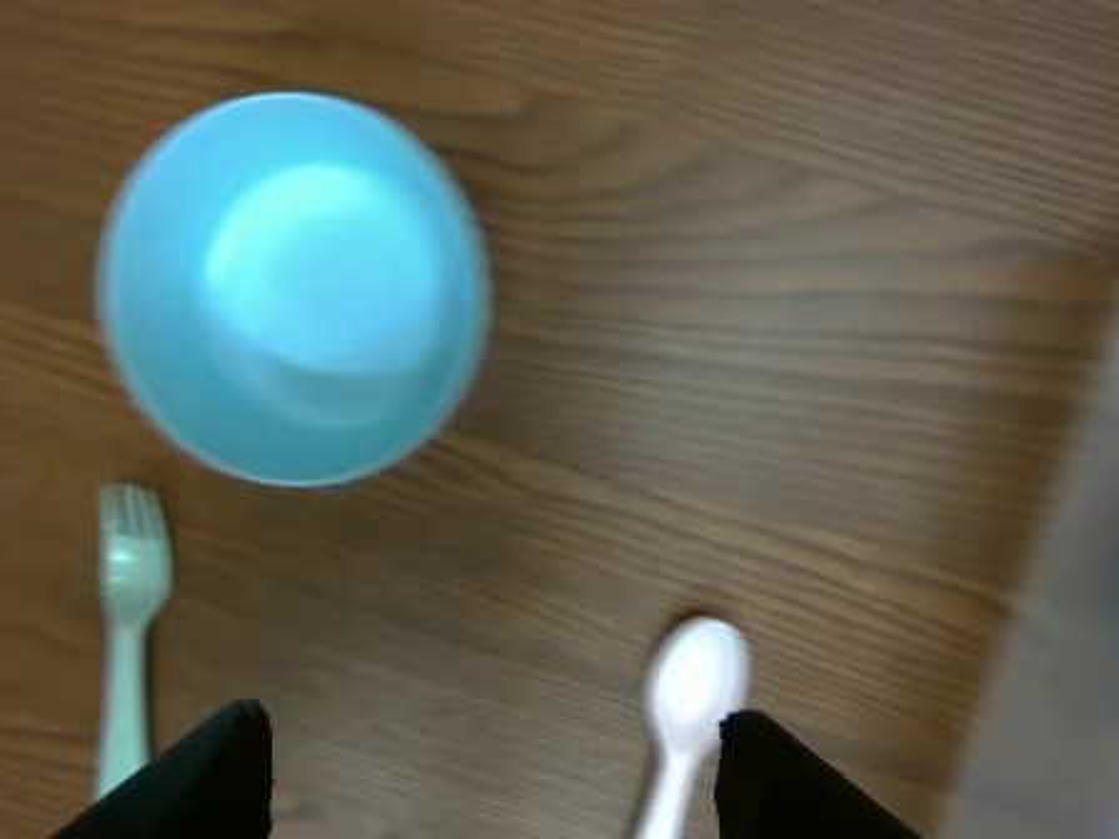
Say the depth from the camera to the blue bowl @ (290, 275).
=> 29.5cm
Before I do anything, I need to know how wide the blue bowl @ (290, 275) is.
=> 12.6cm
